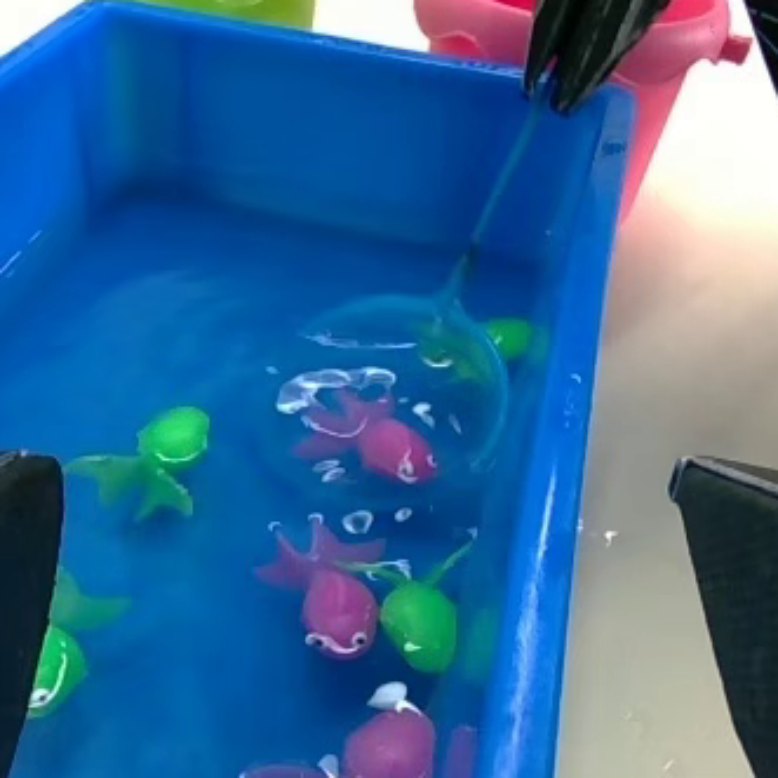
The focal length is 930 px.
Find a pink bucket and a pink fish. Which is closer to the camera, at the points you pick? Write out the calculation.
Pink bucket: pixel (473, 15), depth ≈ 31.7 cm
Pink fish: pixel (396, 452), depth ≈ 25.6 cm
Depths: 25.6 < 31.7
Closer to the camera: pink fish
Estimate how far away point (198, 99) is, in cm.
33.3
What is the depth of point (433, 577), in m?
0.229
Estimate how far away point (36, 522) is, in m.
0.087
